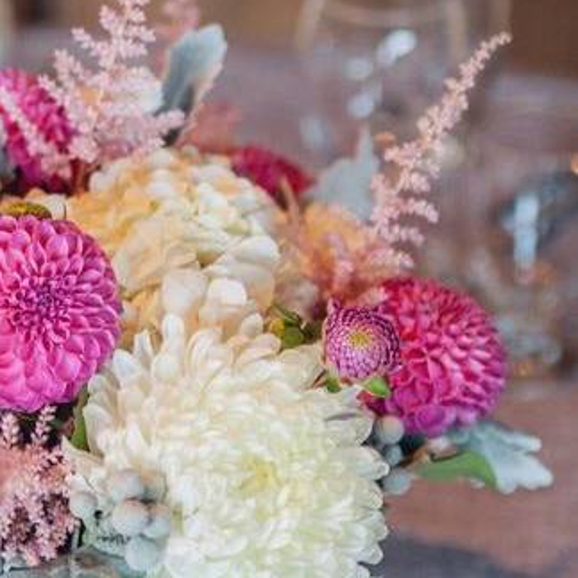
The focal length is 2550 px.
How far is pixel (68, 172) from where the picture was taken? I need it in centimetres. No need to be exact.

111 cm

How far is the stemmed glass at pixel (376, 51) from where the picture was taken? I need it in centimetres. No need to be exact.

161 cm

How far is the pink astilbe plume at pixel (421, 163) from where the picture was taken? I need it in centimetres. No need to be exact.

106 cm

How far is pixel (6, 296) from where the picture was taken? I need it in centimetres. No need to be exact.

98 cm

